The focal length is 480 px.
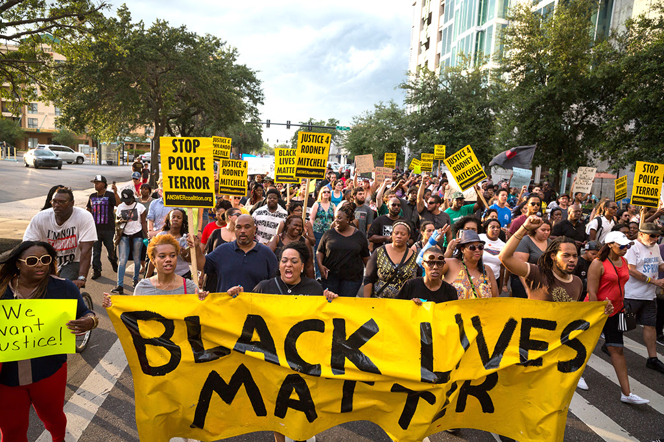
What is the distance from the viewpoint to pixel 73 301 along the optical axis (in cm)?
342

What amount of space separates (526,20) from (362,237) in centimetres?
1956

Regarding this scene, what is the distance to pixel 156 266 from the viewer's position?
427cm

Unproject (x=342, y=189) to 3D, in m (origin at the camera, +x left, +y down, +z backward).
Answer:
(-0.25, -0.78, -11.92)

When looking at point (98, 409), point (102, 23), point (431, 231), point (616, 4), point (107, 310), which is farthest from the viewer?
point (616, 4)

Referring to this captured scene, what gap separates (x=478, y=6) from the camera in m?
42.1

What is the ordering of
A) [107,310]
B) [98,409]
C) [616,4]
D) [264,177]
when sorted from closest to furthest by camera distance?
[107,310] < [98,409] < [264,177] < [616,4]

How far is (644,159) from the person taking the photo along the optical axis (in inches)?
605

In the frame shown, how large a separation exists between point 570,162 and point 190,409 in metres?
21.3

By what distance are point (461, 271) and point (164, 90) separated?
84.0ft

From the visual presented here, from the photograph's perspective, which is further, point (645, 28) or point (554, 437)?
point (645, 28)

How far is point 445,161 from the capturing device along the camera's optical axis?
10.4 meters

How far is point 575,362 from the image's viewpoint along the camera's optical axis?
400 centimetres

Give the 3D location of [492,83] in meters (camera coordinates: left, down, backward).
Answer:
(-11.32, -9.67, -33.72)

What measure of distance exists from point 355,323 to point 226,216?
127 inches

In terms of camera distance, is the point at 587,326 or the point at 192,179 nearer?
the point at 587,326

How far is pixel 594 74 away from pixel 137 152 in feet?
236

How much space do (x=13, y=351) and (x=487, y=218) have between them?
6.97 metres

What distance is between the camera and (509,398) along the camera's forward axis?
3.89 meters

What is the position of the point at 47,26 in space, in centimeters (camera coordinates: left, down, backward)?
(707, -483, -1189)

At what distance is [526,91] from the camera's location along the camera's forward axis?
20797 millimetres

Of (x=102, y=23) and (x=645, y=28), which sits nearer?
(x=102, y=23)

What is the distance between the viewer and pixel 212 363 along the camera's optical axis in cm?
380
